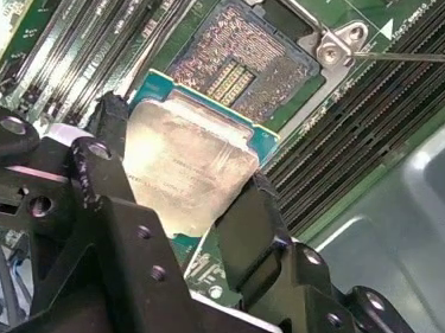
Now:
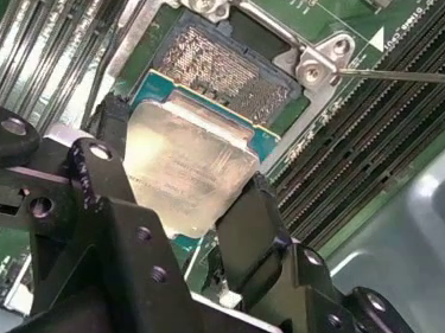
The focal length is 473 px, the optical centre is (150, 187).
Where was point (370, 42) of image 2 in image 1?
[381, 30]
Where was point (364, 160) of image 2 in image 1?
[368, 135]
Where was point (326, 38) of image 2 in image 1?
[344, 25]
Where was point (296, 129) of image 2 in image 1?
[311, 105]
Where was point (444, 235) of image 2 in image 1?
[433, 200]
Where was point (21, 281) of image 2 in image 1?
hidden
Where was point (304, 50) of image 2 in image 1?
[325, 34]
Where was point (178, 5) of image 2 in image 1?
out of view
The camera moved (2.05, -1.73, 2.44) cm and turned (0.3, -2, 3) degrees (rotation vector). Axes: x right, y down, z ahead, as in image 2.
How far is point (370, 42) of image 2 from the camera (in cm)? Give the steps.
Match in image 1: (381, 30)
Lens distortion: small
Corrected for the turn = (381, 30) rotated by (-0.3, 2, -3) degrees = (393, 18)
Disparity in y = 18 - 42 = -24 px
Pixels from centre = 18 - 187 = -169 px
Depth = (focal length * move down - pixels from centre * move ahead) / disparity = (473 * (-1.73) - (-169) * 2.44) / (-24) = (-818.29 - (-412.36)) / (-24) = -405.93 / (-24) = 16.9 cm
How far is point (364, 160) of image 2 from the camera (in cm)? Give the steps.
Match in image 1: (368, 135)
Lens distortion: small
Corrected for the turn = (368, 135) rotated by (-0.3, 2, -3) degrees = (385, 125)
Disparity in y = 125 - 160 = -35 px
Pixels from centre = 125 - 187 = -62 px
Depth = (focal length * move down - pixels from centre * move ahead) / disparity = (473 * (-1.73) - (-62) * 2.44) / (-35) = (-818.29 - (-151.28)) / (-35) = -667.01 / (-35) = 19.1 cm
